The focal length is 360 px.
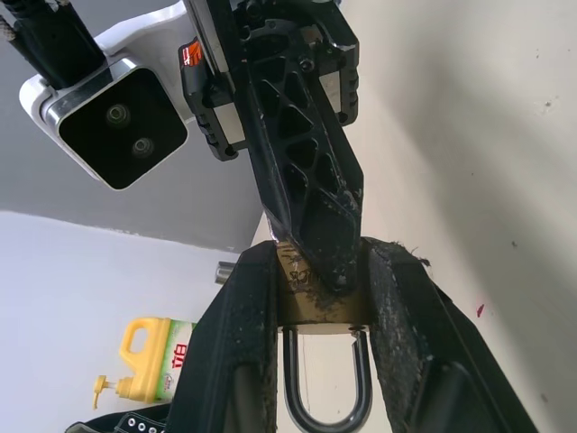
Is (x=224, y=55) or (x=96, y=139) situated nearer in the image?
(x=224, y=55)

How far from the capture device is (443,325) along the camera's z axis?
0.062m

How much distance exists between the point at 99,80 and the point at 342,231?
11.0 centimetres

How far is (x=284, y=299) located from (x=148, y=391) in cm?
52.7

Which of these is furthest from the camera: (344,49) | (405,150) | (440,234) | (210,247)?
(210,247)

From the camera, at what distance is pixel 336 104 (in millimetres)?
141

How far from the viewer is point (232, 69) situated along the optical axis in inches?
4.13

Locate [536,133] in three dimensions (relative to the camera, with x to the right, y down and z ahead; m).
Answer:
(0.106, -0.036, 0.150)

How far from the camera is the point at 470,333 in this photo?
6.4 cm

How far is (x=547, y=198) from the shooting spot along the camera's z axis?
0.452 feet

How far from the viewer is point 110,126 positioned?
0.138m

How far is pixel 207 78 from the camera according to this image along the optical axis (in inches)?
4.89

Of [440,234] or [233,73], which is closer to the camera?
[233,73]

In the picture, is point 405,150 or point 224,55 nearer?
point 224,55

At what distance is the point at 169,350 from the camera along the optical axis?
559 millimetres

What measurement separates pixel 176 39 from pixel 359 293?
123 mm

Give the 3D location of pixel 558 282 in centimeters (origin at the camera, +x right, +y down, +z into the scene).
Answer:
(9.7, 2.3, 12.6)

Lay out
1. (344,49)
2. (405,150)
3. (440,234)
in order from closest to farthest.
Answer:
(344,49) → (440,234) → (405,150)

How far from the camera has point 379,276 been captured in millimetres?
81

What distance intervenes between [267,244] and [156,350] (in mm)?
533

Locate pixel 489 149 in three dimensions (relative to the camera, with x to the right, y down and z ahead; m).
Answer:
(0.100, -0.034, 0.175)

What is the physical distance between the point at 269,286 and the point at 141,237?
819mm

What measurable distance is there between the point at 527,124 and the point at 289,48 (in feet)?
0.374
